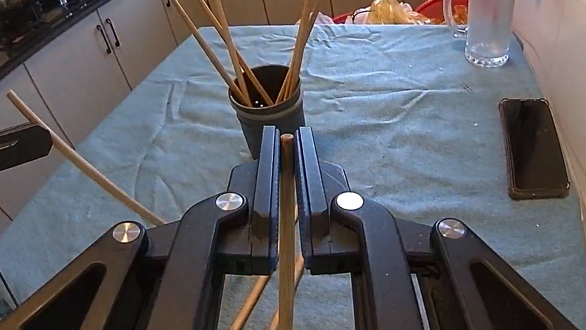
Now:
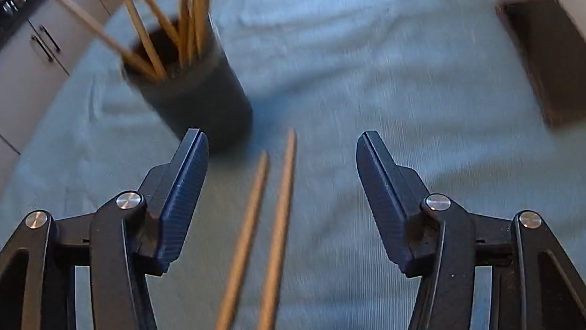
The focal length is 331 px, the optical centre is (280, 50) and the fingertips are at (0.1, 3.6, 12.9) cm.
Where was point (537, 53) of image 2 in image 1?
[518, 143]
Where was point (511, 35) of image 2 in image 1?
[504, 126]
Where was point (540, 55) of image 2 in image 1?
[519, 144]
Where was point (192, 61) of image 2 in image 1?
[284, 99]
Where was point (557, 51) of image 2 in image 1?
[533, 144]
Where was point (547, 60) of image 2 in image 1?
[524, 149]
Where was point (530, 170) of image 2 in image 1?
[488, 221]
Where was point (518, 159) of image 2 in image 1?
[482, 212]
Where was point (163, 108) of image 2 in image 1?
[246, 127]
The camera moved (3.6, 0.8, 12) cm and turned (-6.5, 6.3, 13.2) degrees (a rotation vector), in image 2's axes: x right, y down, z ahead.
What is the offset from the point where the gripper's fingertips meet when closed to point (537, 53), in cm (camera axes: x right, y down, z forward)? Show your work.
Same point in image 1: (518, 143)
Lens distortion: too large to triangulate
Depth by eye ~ 23.0 cm
Right of the camera ~ 23.0 cm
Down from the camera ~ 0.3 cm
Offset = (right, down, depth) - fingertips = (23.0, 0.3, 23.0) - (0.1, 3.6, 12.9) = (22.9, -3.3, 10.1) cm
Between the fingers? no
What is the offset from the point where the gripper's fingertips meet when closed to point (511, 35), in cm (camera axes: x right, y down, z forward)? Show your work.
Same point in image 1: (504, 126)
Lens distortion: too large to triangulate
Depth by eye ~ 25.9 cm
Right of the camera ~ 22.0 cm
Down from the camera ~ -1.5 cm
Offset = (right, down, depth) - fingertips = (22.0, -1.5, 25.9) - (0.1, 3.6, 12.9) = (21.9, -5.1, 13.0) cm
Between the fingers? no
